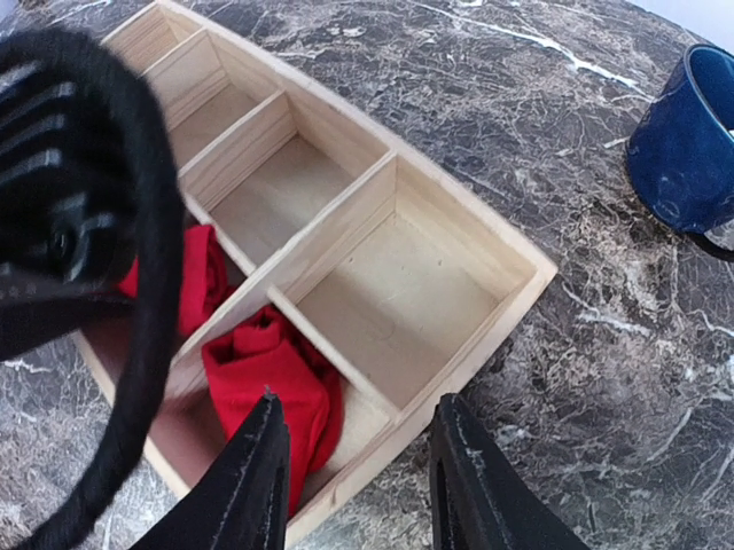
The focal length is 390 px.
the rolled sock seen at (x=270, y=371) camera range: 0.141 meters.
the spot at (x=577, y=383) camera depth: 0.169 meters.
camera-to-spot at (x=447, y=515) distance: 0.067 meters.
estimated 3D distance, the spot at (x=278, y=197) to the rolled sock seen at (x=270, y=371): 0.104 meters.
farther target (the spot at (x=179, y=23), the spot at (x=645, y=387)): The spot at (x=179, y=23).
